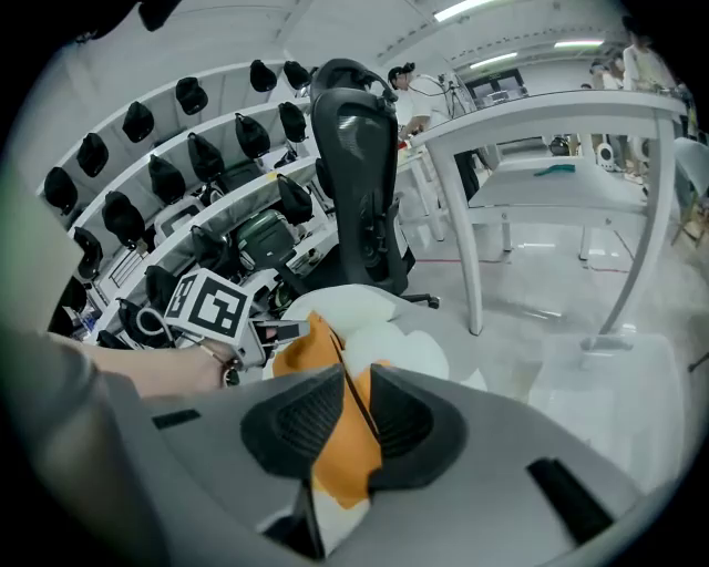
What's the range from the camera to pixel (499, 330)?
61.2 cm from the camera.

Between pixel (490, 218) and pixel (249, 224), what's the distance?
~104.1 cm

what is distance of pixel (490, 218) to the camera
The camera is 35.8 cm from pixel (490, 218).

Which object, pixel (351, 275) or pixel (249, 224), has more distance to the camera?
Pixel (249, 224) is the more distant one.

